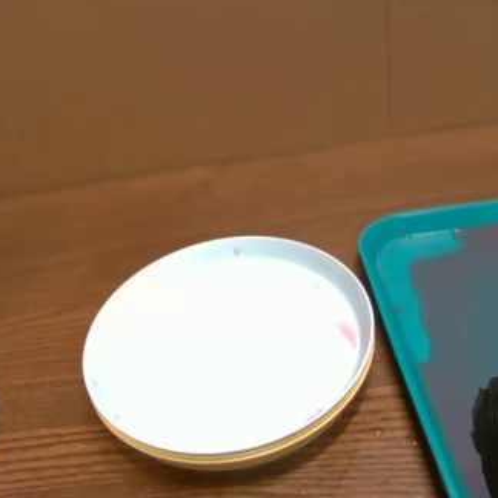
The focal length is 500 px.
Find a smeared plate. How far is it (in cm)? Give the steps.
Pixel: (228, 349)
Endpoints: (83, 352), (371, 352)
Apparent span = 371 - 83 = 288 px
Physical span ≈ 18.0 cm
Depth = focal length × physical span / apparent span = 500 × 18.0 / 288 = 31.2 cm
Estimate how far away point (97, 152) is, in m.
0.631
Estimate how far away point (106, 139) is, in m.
0.621
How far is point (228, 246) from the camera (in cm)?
39.9
